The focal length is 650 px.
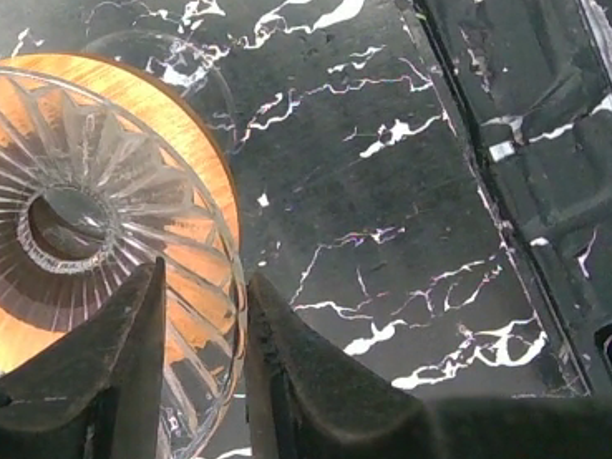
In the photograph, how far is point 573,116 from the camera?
12.95 inches

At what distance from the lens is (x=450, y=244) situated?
1.128 feet

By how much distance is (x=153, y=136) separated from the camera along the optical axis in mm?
163

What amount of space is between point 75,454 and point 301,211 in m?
0.286

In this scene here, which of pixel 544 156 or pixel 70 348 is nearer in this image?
pixel 70 348

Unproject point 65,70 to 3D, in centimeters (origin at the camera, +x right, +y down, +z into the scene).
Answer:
(-6.1, -4.0, 15.7)

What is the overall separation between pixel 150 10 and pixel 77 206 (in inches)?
5.82

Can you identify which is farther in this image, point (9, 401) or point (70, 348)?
point (70, 348)

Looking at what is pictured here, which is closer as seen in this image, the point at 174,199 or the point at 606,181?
the point at 174,199

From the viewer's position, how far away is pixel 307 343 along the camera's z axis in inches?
3.91

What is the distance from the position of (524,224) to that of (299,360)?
0.278 meters

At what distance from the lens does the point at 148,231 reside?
176 mm

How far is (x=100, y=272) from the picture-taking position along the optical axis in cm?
18.4

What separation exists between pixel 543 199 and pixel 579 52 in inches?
2.85

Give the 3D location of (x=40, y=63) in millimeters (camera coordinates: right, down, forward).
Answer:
(-67, -42, 156)

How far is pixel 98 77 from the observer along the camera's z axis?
15.8cm

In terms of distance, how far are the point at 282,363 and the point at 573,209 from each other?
0.949 ft

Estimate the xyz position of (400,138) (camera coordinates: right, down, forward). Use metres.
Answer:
(0.045, -0.044, 0.323)

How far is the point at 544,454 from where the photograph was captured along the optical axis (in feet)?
0.112

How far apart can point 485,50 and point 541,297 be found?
0.439 ft

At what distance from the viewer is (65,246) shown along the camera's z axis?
7.29 inches

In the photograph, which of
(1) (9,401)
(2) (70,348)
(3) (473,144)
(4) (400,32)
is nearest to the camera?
(1) (9,401)

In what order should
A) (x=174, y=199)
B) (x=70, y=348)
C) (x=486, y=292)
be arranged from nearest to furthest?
(x=70, y=348), (x=174, y=199), (x=486, y=292)
